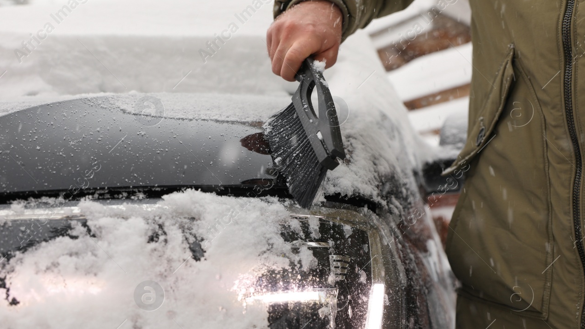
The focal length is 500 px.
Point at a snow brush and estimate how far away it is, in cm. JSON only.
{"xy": [306, 137], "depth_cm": 55.3}
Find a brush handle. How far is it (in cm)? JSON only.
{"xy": [323, 119], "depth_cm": 52.2}
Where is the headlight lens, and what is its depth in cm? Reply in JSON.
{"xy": [329, 302], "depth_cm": 48.6}
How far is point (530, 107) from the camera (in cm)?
58.0
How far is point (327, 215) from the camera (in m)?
0.527
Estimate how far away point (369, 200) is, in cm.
57.0
